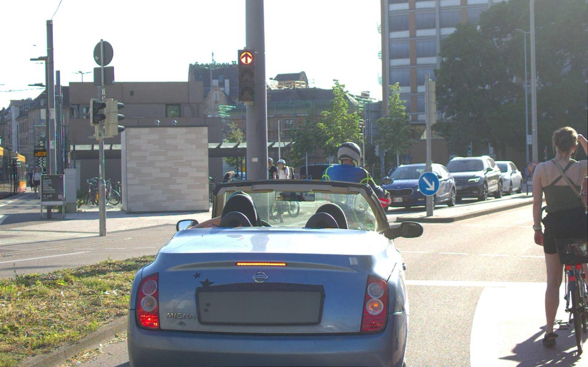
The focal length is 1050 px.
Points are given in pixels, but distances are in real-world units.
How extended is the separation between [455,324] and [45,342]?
397cm

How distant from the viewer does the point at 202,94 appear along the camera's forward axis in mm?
72688

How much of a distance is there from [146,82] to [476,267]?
2299 inches

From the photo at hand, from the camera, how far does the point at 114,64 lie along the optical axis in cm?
2475

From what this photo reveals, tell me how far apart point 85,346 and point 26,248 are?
1362cm

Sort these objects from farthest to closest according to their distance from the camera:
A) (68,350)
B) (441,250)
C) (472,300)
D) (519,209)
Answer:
(519,209) > (441,250) > (472,300) > (68,350)

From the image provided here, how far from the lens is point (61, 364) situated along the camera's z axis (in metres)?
7.69

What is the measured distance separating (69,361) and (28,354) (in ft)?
1.02

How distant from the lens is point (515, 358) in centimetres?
836

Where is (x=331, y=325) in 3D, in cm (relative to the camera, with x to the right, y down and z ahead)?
(22, 80, 578)

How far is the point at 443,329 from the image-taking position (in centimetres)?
979

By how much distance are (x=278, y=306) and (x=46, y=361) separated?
2.50 metres

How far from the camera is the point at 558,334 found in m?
8.64

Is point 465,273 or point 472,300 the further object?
point 465,273

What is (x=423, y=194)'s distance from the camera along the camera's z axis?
31.9m

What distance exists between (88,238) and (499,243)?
9.26 metres

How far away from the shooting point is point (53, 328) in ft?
29.8

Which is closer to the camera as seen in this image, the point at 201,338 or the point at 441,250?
the point at 201,338

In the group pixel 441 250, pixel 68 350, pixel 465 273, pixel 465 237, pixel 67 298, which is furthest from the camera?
pixel 465 237

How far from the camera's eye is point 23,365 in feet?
24.1

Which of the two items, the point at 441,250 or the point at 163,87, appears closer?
the point at 441,250

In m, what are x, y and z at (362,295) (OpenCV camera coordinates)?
(0.39, 0.63, 5.80)

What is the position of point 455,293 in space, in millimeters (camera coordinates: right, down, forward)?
(1938, 1343, 12466)
